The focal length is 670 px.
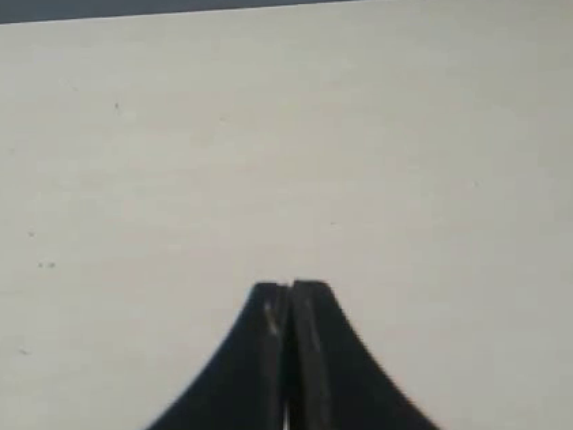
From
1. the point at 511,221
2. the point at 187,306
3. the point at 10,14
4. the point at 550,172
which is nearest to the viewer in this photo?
the point at 187,306

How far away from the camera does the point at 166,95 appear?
53.3 cm

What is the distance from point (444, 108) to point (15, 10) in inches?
24.40

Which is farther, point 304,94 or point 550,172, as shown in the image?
point 304,94

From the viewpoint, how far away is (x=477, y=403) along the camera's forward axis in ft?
1.018

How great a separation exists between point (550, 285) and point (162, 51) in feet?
1.282

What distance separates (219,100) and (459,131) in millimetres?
186

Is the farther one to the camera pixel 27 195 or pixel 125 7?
pixel 125 7

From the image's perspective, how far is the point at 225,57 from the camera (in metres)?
0.581

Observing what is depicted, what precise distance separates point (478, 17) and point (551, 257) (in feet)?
1.099

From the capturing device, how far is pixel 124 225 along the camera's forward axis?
41.2 centimetres

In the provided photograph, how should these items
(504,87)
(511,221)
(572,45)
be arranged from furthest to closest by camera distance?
(572,45), (504,87), (511,221)

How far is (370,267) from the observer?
0.377 m

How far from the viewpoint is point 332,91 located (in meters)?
0.528

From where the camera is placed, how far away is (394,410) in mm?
80

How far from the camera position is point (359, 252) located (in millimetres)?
386

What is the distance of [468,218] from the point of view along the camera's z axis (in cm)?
40.5

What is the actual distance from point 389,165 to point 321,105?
92 millimetres

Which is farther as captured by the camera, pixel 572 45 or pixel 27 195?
pixel 572 45

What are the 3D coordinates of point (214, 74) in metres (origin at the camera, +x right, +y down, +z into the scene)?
(-0.061, -0.119, 0.559)

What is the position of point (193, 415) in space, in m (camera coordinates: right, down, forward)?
(-0.010, 0.022, 0.077)

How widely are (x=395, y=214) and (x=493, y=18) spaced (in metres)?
0.316

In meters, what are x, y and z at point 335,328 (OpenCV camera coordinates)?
(0.007, 0.016, 0.099)
